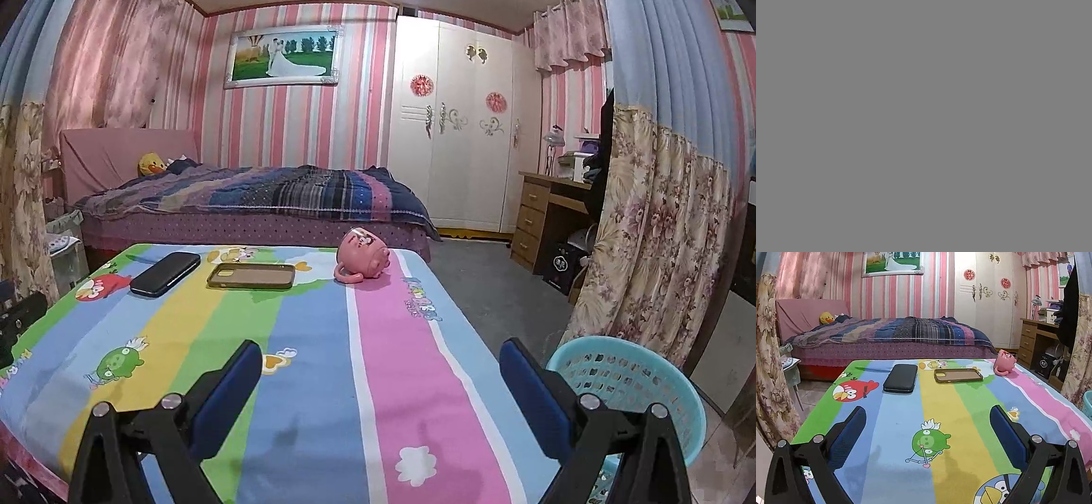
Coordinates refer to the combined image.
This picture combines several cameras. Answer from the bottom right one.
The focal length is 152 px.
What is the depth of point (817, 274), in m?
1.62
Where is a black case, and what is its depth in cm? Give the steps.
Pixel: (900, 378)
Endpoints: (887, 377), (915, 379)
Size in the image = sqrt((915 - 887)**2 + (379 - 377)**2) = 28 px
Physical size ~ 8.2 cm
Depth = focal length * physical size / size in the image = 152 * 8.2 / 28 = 44.5 cm
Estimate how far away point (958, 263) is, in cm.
219.4
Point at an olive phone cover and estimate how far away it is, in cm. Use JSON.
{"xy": [958, 375], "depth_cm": 47.2}
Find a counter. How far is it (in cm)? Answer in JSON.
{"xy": [902, 454], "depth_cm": 20.5}
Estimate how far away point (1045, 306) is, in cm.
193.1
